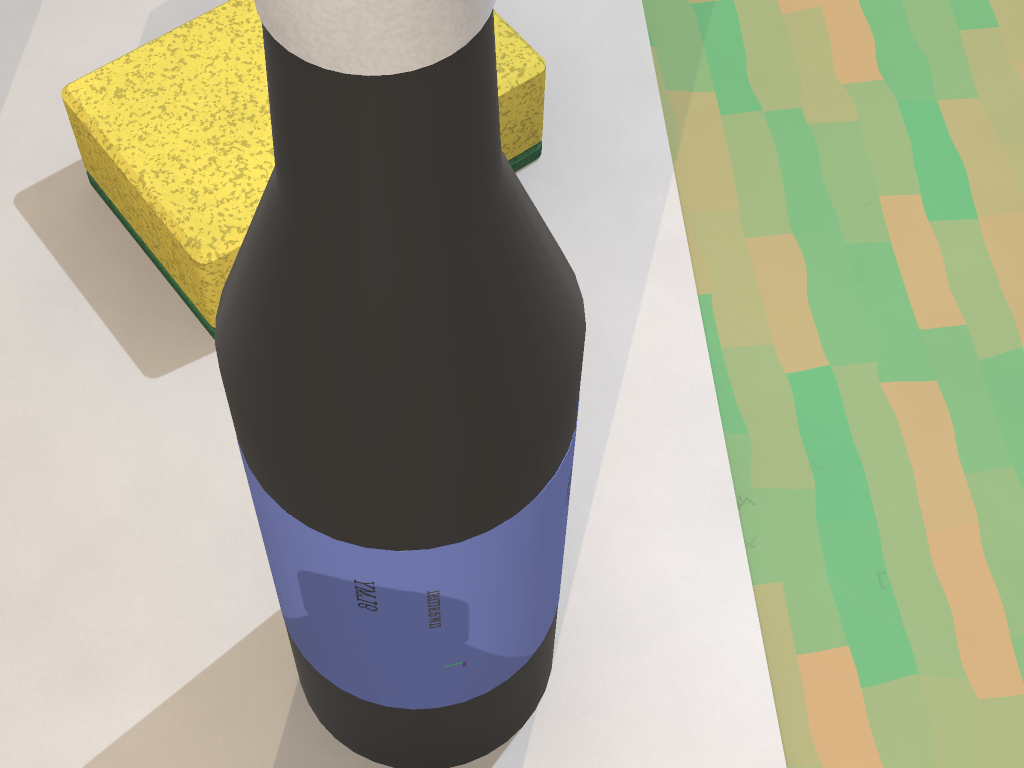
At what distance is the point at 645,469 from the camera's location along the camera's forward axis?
1.350 ft

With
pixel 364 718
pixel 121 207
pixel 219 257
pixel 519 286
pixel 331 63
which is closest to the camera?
pixel 331 63

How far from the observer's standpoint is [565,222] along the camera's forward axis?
450 mm

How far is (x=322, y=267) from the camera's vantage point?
0.230 metres

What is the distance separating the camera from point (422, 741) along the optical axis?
0.354 m

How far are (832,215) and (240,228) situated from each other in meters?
0.163

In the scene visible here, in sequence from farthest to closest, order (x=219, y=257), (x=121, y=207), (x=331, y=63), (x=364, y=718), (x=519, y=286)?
(x=121, y=207) > (x=219, y=257) > (x=364, y=718) > (x=519, y=286) > (x=331, y=63)

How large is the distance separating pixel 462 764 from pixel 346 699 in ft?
0.138

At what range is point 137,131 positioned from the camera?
0.414m

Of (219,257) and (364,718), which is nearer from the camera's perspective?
(364,718)

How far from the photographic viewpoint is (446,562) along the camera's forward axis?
27.9 cm

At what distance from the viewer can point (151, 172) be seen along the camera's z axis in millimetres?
408

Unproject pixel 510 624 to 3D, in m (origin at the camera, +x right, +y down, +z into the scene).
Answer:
(0.000, 0.046, 0.316)

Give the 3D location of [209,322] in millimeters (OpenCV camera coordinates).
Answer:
(-77, -16, 421)

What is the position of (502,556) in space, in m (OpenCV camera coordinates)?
(-0.002, 0.030, 0.287)

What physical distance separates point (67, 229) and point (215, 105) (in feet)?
0.196

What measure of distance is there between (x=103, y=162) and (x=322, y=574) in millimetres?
176

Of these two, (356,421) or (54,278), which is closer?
(356,421)

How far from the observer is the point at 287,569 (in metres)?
0.302

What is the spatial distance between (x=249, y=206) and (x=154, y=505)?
76mm

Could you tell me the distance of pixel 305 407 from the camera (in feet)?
0.810

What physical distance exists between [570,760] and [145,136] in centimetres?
18.5
